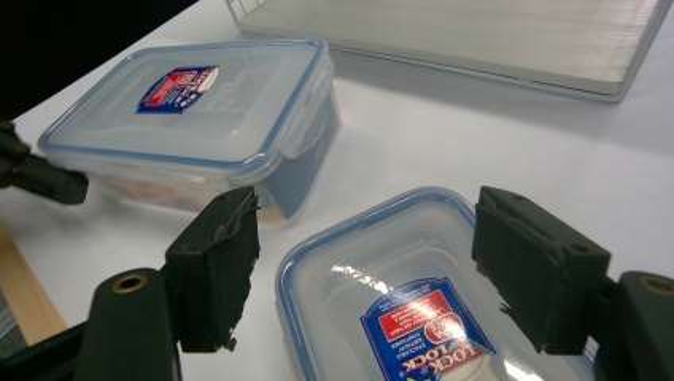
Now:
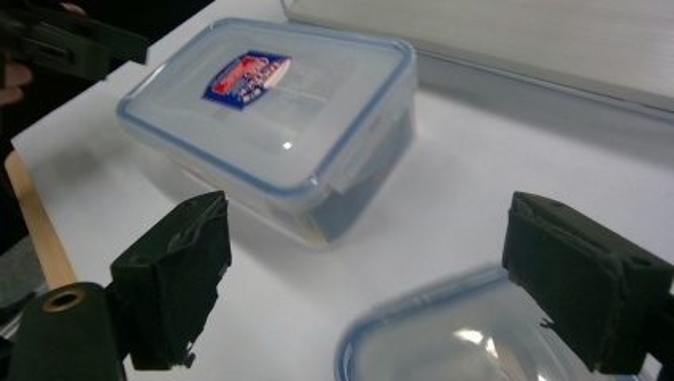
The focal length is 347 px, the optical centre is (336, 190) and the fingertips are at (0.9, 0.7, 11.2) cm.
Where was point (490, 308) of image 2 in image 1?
[412, 224]
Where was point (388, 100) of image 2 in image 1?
[314, 81]
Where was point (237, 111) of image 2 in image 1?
[177, 114]
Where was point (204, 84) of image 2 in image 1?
[135, 102]
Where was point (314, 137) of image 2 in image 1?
[256, 119]
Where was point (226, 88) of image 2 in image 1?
[160, 100]
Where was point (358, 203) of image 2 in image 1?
[307, 179]
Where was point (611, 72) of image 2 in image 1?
[506, 56]
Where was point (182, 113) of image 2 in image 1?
[116, 130]
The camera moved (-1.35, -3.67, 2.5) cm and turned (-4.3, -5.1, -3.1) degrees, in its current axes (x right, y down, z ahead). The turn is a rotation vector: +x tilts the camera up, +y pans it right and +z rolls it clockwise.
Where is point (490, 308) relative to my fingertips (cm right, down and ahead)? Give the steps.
Match in image 1: (412, 224)
Lens distortion: small
With the camera's turn undone = (412, 224) rotated by (4.3, 5.1, 3.1) degrees = (443, 203)
Parallax in y = 203 − 308 = -105 px
Pixels from centre = 203 − 190 = 13 px
Depth = (focal length × move down − pixels from centre × move ahead) / parallax = (347 × (-3.67) − 13 × 2.5) / (-105) = (-1273.49 − 32.5) / (-105) = -1305.99 / (-105) = 12.4 cm
Right of the camera = (x − centre x) × depth / focal length = (490 − 336) × 12.4 / 347 = 5.5 cm
Down from the camera = (y − centre y) × depth / focal length = (308 − 190) × 12.4 / 347 = 4.2 cm
Offset = (right, down, depth) − fingertips = (5.5, 4.2, 12.4) − (0.9, 0.7, 11.2) = (4.6, 3.5, 1.2) cm
If I closed now, would that point be between the fingertips? no
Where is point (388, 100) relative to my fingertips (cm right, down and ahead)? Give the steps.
Match in image 1: (314, 81)
Lens distortion: small
With the camera's turn undone = (314, 81) rotated by (4.3, 5.1, 3.1) degrees = (352, 52)
Parallax in y = 52 − 100 = -48 px
Pixels from centre = 52 − 190 = -138 px
Depth = (focal length × move down − pixels from centre × move ahead) / parallax = (347 × (-3.67) − (-138) × 2.5) / (-48) = (-1273.49 − (-345)) / (-48) = -928.49 / (-48) = 19.3 cm
Right of the camera = (x − centre x) × depth / focal length = (388 − 336) × 19.3 / 347 = 2.9 cm
Down from the camera = (y − centre y) × depth / focal length = (100 − 190) × 19.3 / 347 = -5.0 cm
Offset = (right, down, depth) − fingertips = (2.9, -5.0, 19.3) − (0.9, 0.7, 11.2) = (2.0, -5.7, 8.1) cm
If I closed now, would that point be between the fingertips? no
